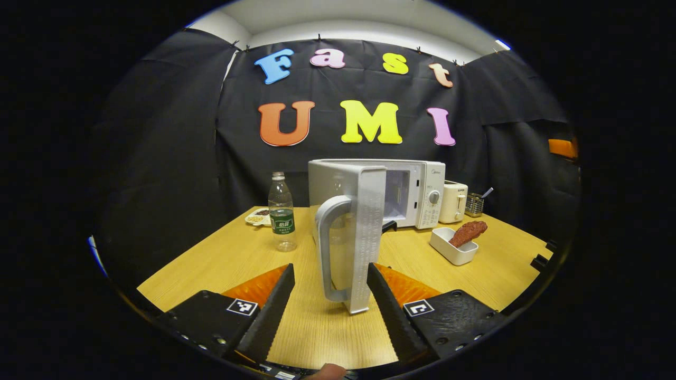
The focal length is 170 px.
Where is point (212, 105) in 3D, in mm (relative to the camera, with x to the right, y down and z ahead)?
(-663, -527, 604)

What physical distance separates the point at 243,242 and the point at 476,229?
2.014 feet

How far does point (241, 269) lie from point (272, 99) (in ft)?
2.954

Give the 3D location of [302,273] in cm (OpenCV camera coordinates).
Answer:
(-6.7, 18.6, 30.1)

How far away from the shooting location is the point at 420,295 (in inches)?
3.07

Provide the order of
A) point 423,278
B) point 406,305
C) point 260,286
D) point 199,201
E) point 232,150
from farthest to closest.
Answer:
1. point 232,150
2. point 199,201
3. point 423,278
4. point 260,286
5. point 406,305

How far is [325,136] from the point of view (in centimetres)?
82.0

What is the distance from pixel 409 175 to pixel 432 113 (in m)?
0.713

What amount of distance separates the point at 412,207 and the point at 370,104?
0.703m

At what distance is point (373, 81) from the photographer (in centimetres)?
78.2

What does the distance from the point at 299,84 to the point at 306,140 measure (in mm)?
402

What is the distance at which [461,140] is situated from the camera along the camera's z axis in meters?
0.815

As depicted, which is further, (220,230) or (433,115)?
(433,115)

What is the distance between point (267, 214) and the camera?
60.6 centimetres

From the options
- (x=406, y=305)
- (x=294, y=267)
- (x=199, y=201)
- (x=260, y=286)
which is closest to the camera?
(x=406, y=305)

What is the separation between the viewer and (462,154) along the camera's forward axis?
0.836 meters

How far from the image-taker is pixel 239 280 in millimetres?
247

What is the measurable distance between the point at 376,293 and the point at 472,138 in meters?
1.235

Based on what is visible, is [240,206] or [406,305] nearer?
[406,305]

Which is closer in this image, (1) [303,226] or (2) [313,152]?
(1) [303,226]

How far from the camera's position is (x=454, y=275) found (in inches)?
9.77

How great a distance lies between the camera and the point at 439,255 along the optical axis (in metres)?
0.333

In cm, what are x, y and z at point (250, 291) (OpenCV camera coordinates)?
(-5.7, 7.5, 8.4)
